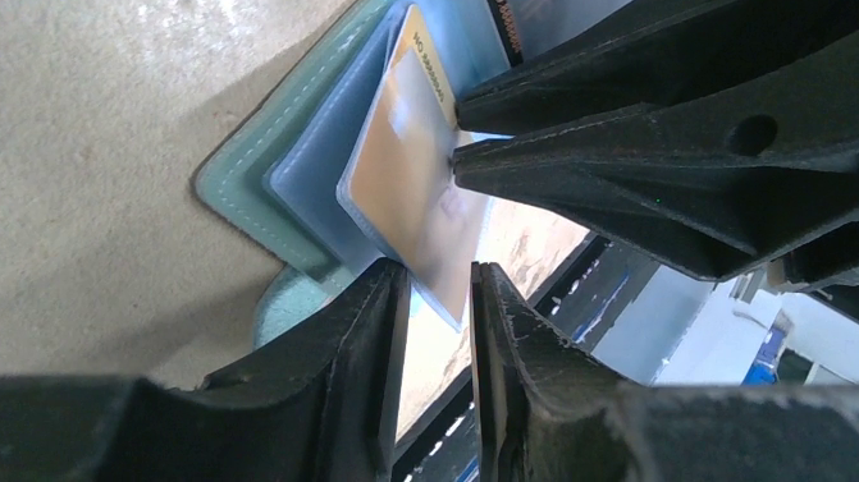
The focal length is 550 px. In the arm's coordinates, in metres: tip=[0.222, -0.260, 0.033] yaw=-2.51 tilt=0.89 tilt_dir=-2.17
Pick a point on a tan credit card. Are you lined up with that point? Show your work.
Tan credit card: at (405, 201)
Going straight down, the gripper lands at: (428, 262)
Error right in the image ≈ -0.005 m
Error up in the image ≈ 0.022 m
Image right, in the arm's axes = (cos(yaw), sin(yaw)) = (cos(-2.51), sin(-2.51)) = (-0.807, -0.590)
Image up, in the arm's axes = (-sin(yaw), cos(yaw)) = (0.590, -0.807)
Move = error right · image right + error up · image up = -0.005 · (-0.807, -0.590) + 0.022 · (0.590, -0.807) = (0.017, -0.015) m
New position = tip + move = (0.222, -0.260) + (0.017, -0.015) = (0.239, -0.275) m
Distance to move = √(0.017² + (-0.015)²) = 0.023 m
Lined up (within 0.02 m)? 0.023 ≥ 0.02, so no
